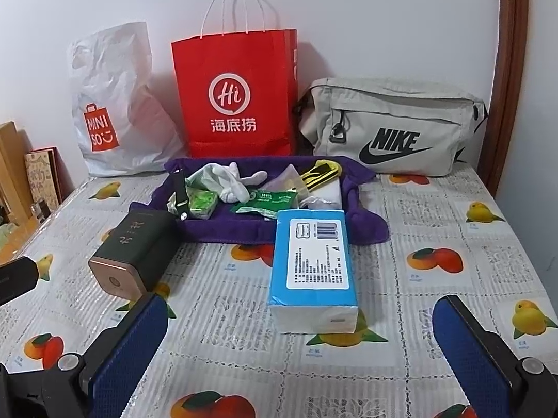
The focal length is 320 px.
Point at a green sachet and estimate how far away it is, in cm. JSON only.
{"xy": [264, 202], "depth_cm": 50.5}
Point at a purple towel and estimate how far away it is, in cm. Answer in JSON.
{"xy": [367, 228], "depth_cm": 44.9}
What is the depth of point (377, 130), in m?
0.578
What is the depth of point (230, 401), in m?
0.264
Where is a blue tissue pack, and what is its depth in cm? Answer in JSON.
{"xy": [313, 297], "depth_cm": 30.8}
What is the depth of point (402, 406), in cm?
25.3
